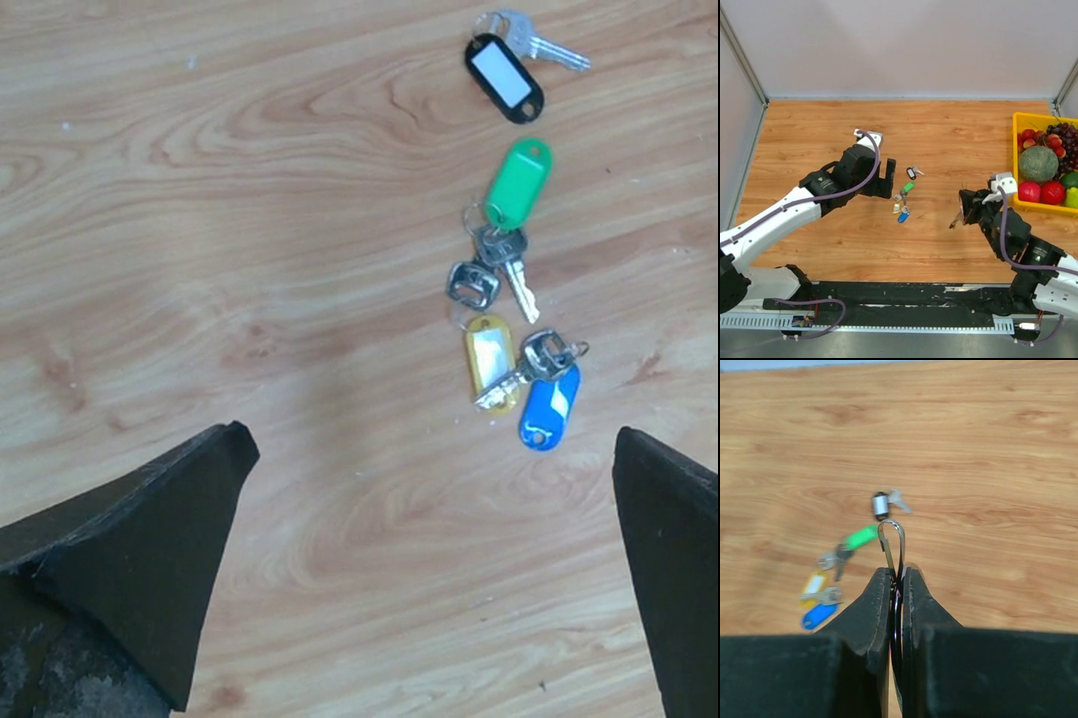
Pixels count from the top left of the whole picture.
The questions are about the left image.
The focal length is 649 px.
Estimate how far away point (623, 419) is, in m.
0.327
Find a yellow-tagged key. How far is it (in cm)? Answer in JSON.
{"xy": [486, 360], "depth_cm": 31.5}
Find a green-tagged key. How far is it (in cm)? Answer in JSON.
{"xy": [516, 183], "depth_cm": 31.4}
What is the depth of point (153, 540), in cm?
10.1
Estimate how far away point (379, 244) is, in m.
0.312
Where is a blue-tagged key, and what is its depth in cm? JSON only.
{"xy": [550, 407], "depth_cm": 31.9}
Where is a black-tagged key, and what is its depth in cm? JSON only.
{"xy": [504, 75], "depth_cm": 31.2}
